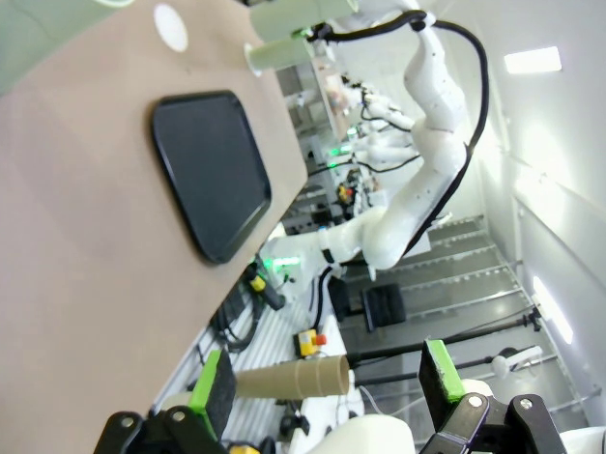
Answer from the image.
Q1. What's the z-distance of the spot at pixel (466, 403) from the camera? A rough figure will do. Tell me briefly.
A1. Seen from the camera, the spot at pixel (466, 403) lies at a depth of 10 centimetres.

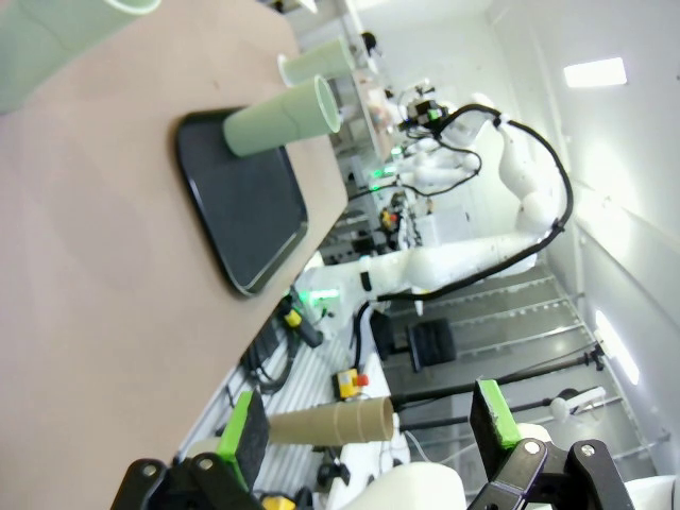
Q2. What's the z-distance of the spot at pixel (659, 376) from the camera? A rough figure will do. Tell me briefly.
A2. Seen from the camera, the spot at pixel (659, 376) lies at a depth of 247 centimetres.

